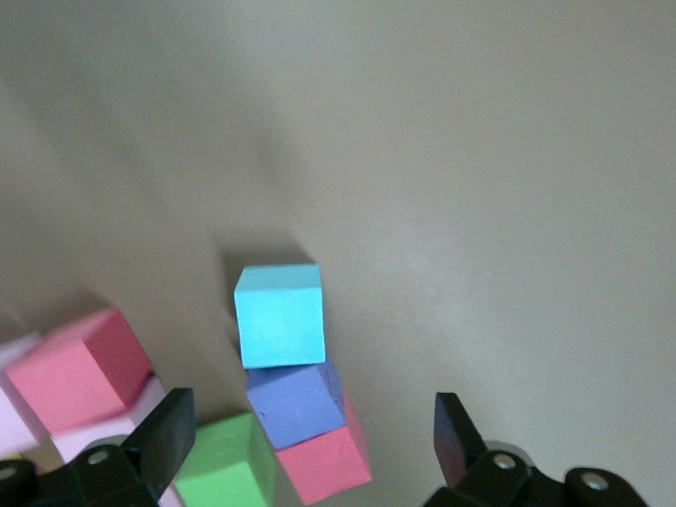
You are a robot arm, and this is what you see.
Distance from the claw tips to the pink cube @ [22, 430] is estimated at 26.0 centimeters.
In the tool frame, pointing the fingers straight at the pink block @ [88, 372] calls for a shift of 16.8 centimeters left and 2.9 centimeters down.
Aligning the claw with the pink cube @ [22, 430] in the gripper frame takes 21.9 centimeters left and 7.2 centimeters down.
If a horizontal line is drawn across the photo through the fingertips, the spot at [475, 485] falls below it.
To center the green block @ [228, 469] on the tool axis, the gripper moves 7.9 centimeters left and 11.8 centimeters down.
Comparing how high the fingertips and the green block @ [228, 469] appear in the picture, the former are higher.
